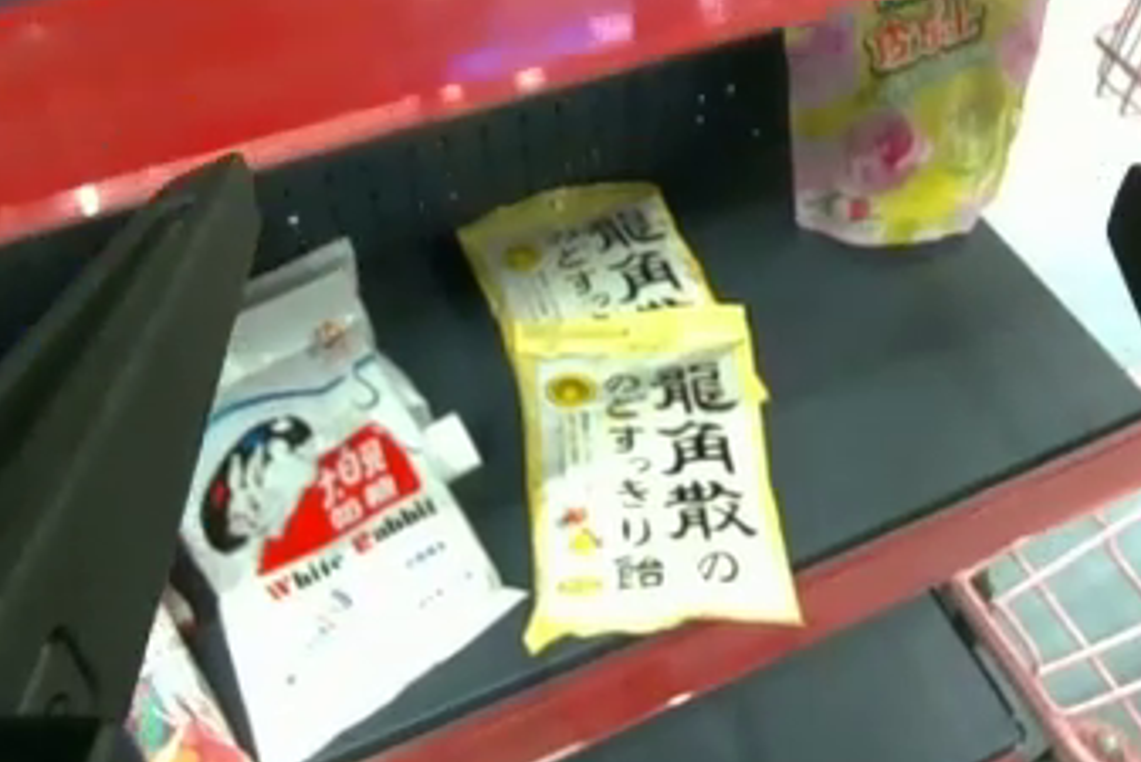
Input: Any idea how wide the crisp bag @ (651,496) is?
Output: About 124 millimeters
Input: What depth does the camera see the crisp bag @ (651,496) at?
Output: About 570 millimeters
